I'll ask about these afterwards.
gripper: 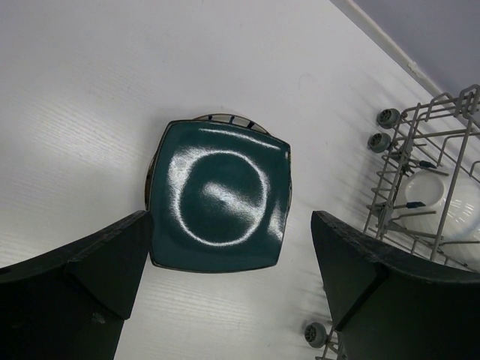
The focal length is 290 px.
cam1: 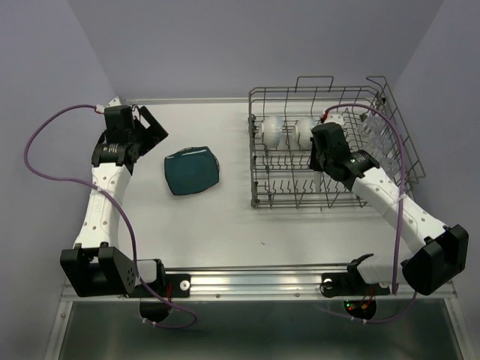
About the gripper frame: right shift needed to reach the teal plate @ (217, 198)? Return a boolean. False
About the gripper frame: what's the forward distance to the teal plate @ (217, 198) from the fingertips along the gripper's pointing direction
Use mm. Approx. 129 millimeters
